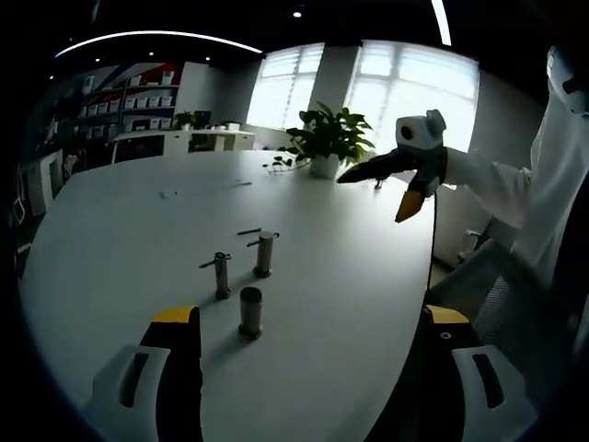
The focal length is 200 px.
Question: Would the table @ (368, 249) be more than 70 centimeters from the camera in this shot? Reply YES or NO.
Answer: NO.

Question: From the table @ (368, 249), how far is pixel (222, 354), in centimeters? A rough figure will do.
Answer: Approximately 35 centimeters.

Question: Range to pixel (441, 336), in centimeters? A rough figure will do.
Answer: Approximately 6 centimeters.

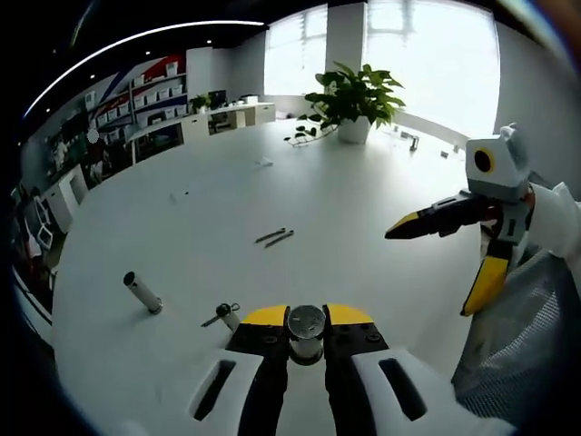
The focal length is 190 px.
Question: Would the metal pin @ (308, 325) be more than 16 centimeters from the camera in this shot? Reply YES or NO.
Answer: NO.

Question: From the metal pin @ (308, 325), how far is pixel (343, 252), in centimeters? A rough figure will do.
Answer: Approximately 20 centimeters.

Question: Range to pixel (200, 177), in centimeters? A rough figure will do.
Answer: Approximately 47 centimeters.

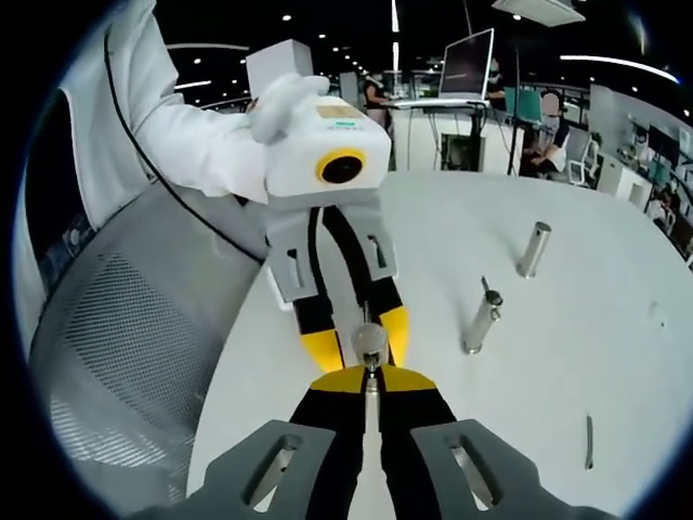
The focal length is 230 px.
Question: Would pixel (530, 257) be more than 10 centimeters from the camera in this shot? Reply YES or NO.
Answer: YES.

Question: From pixel (423, 78), how far is pixel (429, 288), in centimeters? A rough figure will do.
Answer: Approximately 489 centimeters.

Question: Range to pixel (429, 288), in centimeters? A rough figure will do.
Answer: Approximately 22 centimeters.

